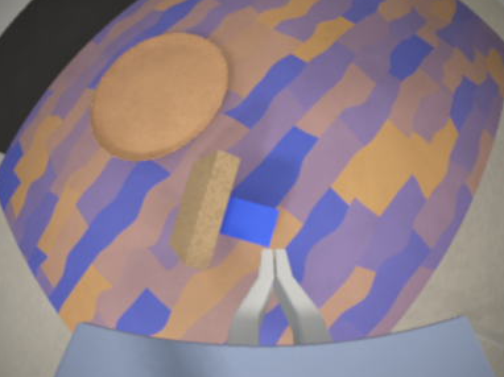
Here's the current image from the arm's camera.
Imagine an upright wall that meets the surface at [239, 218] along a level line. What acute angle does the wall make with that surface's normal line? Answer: 0°
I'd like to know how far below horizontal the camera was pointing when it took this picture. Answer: 79°
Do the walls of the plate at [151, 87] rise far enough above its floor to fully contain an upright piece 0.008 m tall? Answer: yes
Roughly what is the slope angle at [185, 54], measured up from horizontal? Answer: 0°
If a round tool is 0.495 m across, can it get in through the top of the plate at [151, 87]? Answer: no
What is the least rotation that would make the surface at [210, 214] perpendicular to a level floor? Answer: 58°
